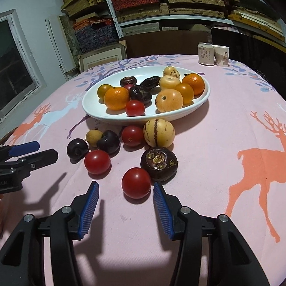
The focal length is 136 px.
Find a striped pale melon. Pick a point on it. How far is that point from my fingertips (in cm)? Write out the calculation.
Where the fingertips would meet: at (128, 187), depth ~ 12.9 cm
Striped pale melon: at (159, 133), depth ~ 14.6 cm
Ahead = object depth - fingertip depth = 14.6 - 12.9 = 1.7 cm
Right of the fingertips ~ 3.4 cm
Down from the fingertips ~ -5.5 cm
Total distance = sqrt(ahead**2 + right**2 + down**2) = sqrt(1.7**2 + 3.4**2 + (-5.5)**2) = 6.7 cm
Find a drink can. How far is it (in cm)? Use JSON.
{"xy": [206, 54], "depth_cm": 33.7}
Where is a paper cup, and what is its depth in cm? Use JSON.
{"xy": [221, 55], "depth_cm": 31.6}
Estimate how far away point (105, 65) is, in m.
0.629
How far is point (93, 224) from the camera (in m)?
0.125
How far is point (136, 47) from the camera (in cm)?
109.2
